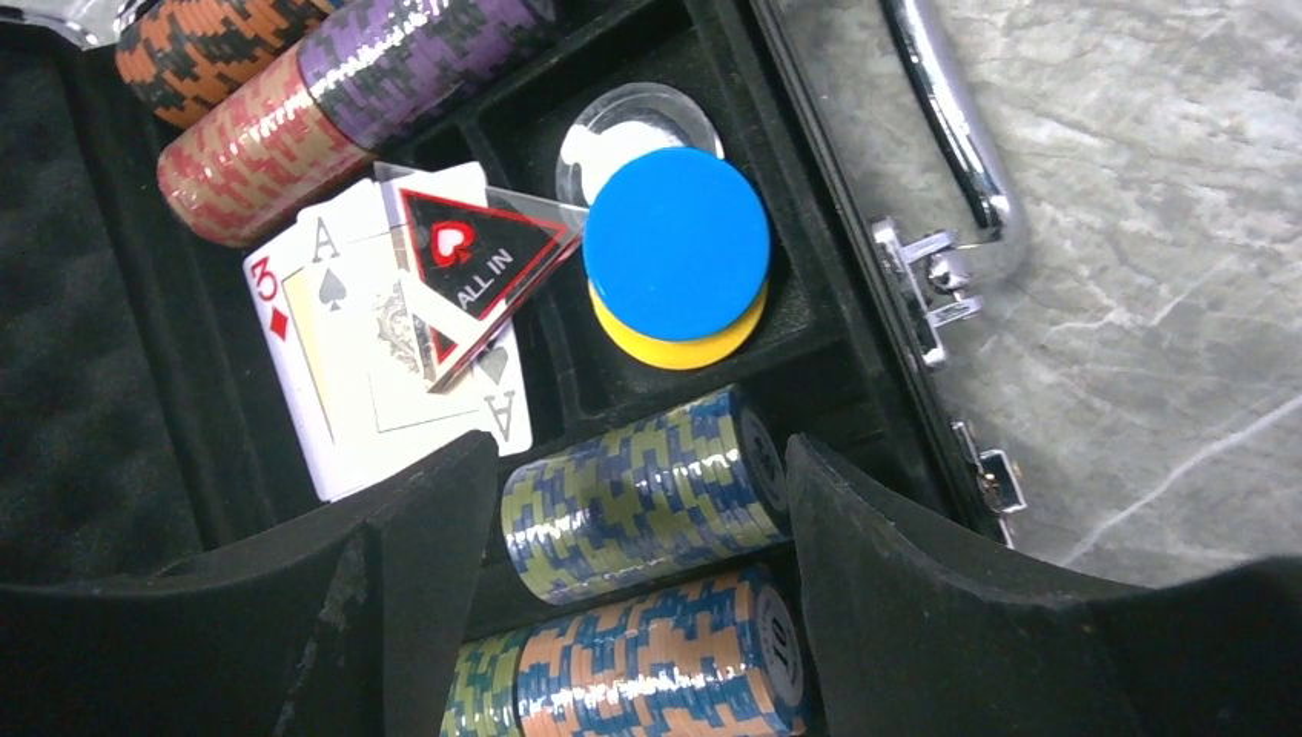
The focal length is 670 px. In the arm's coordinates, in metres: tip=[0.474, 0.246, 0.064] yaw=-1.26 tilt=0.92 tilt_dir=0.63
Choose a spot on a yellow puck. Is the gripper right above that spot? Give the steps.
Yellow puck: pixel (680, 356)
Spot straight below the gripper: (651, 444)
Offset right in the image ≈ -0.003 m
Offset up in the image ≈ 0.021 m
Image right, in the arm's axes = (cos(yaw), sin(yaw)) = (cos(-1.26), sin(-1.26)) = (0.306, -0.952)
Image up, in the arm's axes = (-sin(yaw), cos(yaw)) = (0.952, 0.306)
Move = offset right * image right + offset up * image up = -0.003 * (0.306, -0.952) + 0.021 * (0.952, 0.306) = (0.019, 0.009) m
Target = tip + move = (0.474, 0.246) + (0.019, 0.009) = (0.493, 0.255) m
Distance to move = sqrt(0.019^2 + 0.009^2) = 0.021 m
Lined up (within 0.02 m)? 0.021 >= 0.02, so no
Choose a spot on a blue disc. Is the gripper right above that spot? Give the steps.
Blue disc: pixel (676, 238)
Spot straight below the gripper: (651, 444)
Offset right in the image ≈ -0.001 m
Offset up in the image ≈ 0.051 m
Image right, in the arm's axes = (cos(yaw), sin(yaw)) = (cos(-1.26), sin(-1.26)) = (0.306, -0.952)
Image up, in the arm's axes = (-sin(yaw), cos(yaw)) = (0.952, 0.306)
Move = offset right * image right + offset up * image up = -0.001 * (0.306, -0.952) + 0.051 * (0.952, 0.306) = (0.048, 0.017) m
Target = tip + move = (0.474, 0.246) + (0.048, 0.017) = (0.522, 0.263) m
Distance to move = sqrt(0.048^2 + 0.017^2) = 0.051 m
Lined up (within 0.02 m)? 0.051 >= 0.02, so no
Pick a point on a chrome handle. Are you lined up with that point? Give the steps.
Chrome handle: pixel (997, 252)
Spot straight below the gripper: (651, 444)
Offset right in the image ≈ 0.076 m
Offset up in the image ≈ 0.046 m
Image right, in the arm's axes = (cos(yaw), sin(yaw)) = (cos(-1.26), sin(-1.26)) = (0.306, -0.952)
Image up, in the arm's axes = (-sin(yaw), cos(yaw)) = (0.952, 0.306)
Move = offset right * image right + offset up * image up = 0.076 * (0.306, -0.952) + 0.046 * (0.952, 0.306) = (0.067, -0.058) m
Target = tip + move = (0.474, 0.246) + (0.067, -0.058) = (0.541, 0.188) m
Distance to move = sqrt(0.067^2 + (-0.058)^2) = 0.089 m
Lined up (within 0.02 m)? 0.089 >= 0.02, so no
